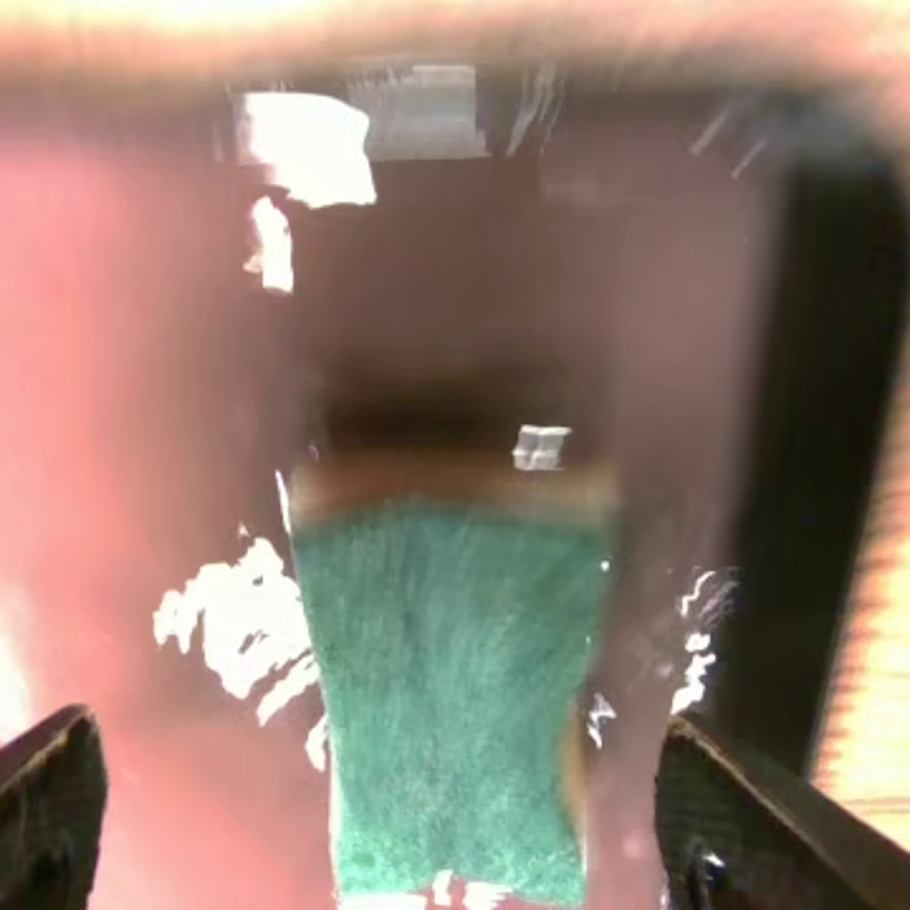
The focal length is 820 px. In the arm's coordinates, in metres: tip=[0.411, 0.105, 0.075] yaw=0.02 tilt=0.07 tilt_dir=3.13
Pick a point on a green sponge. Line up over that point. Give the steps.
Green sponge: at (448, 590)
Where the gripper would land: (404, 465)
Offset right in the picture ≈ 0.010 m
Offset up in the picture ≈ -0.016 m
Picture right, in the arm's axes = (cos(yaw), sin(yaw)) = (cos(0.02), sin(0.02)) = (1.000, 0.020)
Picture up, in the arm's axes = (-sin(yaw), cos(yaw)) = (-0.020, 1.000)
Move = offset right × picture right + offset up × picture up = 0.010 × (1.000, 0.020) + (-0.016) × (-0.020, 1.000) = (0.010, -0.016) m
Goal = tip + move = (0.411, 0.105) + (0.010, -0.016) = (0.421, 0.089) m
Length of the move = √(0.010² + (-0.016)²) = 0.019 m
Lined up already (within 0.02 m)? 0.019 < 0.02, so yes
